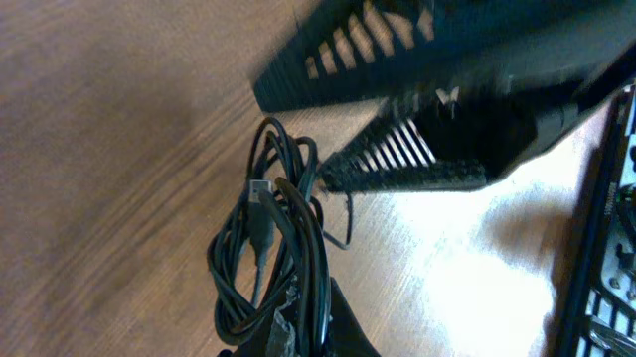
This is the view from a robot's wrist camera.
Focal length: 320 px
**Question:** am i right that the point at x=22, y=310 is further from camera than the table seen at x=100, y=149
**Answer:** no

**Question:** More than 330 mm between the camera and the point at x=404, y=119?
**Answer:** no

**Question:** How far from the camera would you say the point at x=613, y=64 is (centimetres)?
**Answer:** 9.5 cm

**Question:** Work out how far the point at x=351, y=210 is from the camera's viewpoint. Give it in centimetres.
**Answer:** 26.8 cm

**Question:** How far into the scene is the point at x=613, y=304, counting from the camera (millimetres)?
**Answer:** 296 mm

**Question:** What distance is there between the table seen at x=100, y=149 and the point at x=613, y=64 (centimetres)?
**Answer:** 27.4 cm

